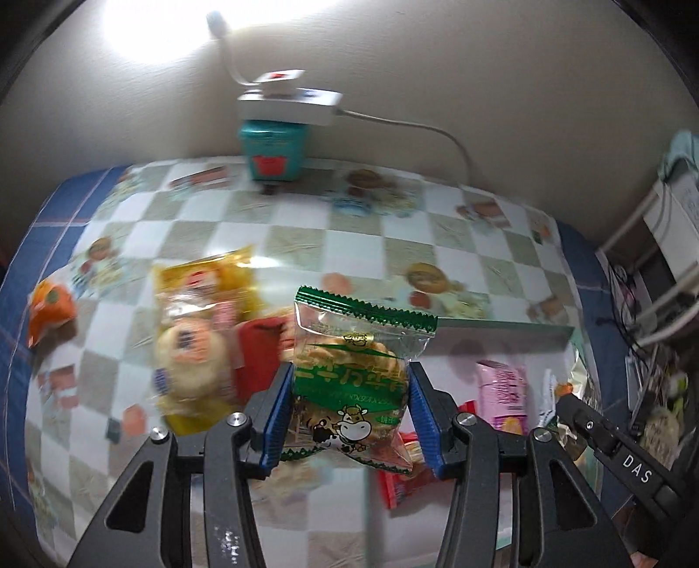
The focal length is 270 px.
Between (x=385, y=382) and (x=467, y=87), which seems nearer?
(x=385, y=382)

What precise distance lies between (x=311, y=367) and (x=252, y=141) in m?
0.290

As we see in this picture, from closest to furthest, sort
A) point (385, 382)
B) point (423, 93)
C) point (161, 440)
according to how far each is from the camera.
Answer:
1. point (161, 440)
2. point (385, 382)
3. point (423, 93)

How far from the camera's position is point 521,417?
0.619 ft

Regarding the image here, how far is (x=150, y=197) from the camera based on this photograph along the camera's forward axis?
0.973ft

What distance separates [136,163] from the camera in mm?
329

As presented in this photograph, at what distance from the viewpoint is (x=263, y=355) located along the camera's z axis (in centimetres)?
19.0

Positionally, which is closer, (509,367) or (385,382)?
(385,382)

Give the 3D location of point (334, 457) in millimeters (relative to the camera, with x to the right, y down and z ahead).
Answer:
(-12, 130, 195)

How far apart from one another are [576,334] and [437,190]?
29.3 centimetres

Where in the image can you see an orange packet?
[49,311]

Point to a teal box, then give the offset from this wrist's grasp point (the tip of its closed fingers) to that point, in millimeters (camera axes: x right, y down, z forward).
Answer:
(274, 149), offset (-90, -218, 151)

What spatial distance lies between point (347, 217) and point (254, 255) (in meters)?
0.124

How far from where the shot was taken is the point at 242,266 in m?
0.226

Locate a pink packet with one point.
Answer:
[502,389]

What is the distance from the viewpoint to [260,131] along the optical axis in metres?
0.259

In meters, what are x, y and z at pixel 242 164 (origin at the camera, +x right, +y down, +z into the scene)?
(-0.161, -0.206, 0.348)

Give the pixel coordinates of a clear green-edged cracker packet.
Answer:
(349, 384)

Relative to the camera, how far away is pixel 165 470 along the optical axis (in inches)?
1.98

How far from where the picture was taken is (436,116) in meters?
0.302

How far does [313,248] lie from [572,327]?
34.8cm
